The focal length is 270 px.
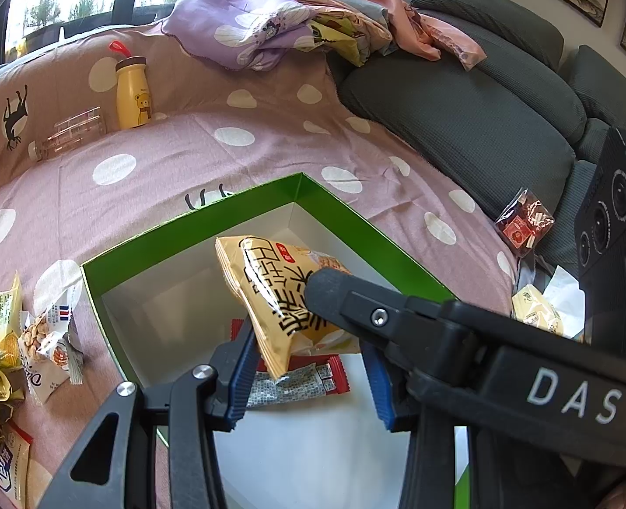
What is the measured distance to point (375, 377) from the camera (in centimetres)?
8.1

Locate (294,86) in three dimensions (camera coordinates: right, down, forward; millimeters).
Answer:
(-47, -419, 577)

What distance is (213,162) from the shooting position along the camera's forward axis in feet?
1.079

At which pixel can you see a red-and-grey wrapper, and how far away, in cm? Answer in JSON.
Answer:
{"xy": [297, 383], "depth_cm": 17.1}

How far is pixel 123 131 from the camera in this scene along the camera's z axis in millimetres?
332

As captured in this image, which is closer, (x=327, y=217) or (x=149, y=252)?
(x=149, y=252)

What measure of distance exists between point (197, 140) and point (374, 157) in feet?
1.078

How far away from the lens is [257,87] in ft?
1.701

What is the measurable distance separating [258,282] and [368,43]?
744mm

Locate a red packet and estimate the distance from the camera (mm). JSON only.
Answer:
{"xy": [523, 226], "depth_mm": 425}

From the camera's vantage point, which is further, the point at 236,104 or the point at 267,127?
the point at 236,104

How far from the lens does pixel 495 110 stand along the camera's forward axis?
47.8 centimetres

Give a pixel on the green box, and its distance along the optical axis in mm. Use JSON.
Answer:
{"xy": [236, 212], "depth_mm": 210}

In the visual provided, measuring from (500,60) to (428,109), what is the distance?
329 millimetres

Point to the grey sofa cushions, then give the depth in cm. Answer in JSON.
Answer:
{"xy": [467, 112], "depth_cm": 50.4}

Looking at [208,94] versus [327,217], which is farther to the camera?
[208,94]

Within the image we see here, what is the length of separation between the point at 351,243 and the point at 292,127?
35.1 centimetres

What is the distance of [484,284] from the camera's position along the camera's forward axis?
346mm

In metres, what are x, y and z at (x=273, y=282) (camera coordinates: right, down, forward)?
(-0.016, 0.012, 0.108)

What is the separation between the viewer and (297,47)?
453 millimetres

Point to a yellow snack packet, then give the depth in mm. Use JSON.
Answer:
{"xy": [271, 291], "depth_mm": 105}

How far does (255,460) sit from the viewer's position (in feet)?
0.448

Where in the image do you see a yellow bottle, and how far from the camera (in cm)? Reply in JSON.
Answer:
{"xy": [131, 95], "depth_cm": 32.3}
